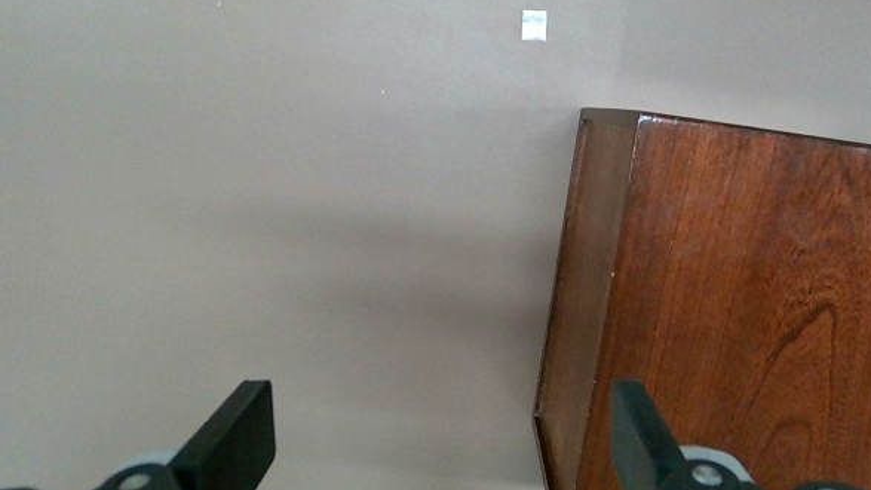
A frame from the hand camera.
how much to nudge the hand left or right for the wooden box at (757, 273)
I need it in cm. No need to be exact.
Roughly 20cm right.

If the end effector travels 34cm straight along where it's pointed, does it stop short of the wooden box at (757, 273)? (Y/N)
N

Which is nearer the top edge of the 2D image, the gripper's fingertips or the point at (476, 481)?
The gripper's fingertips are closer to the top edge than the point at (476, 481).

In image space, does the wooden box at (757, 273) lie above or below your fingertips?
The wooden box at (757, 273) appears above the fingertips in the photo.

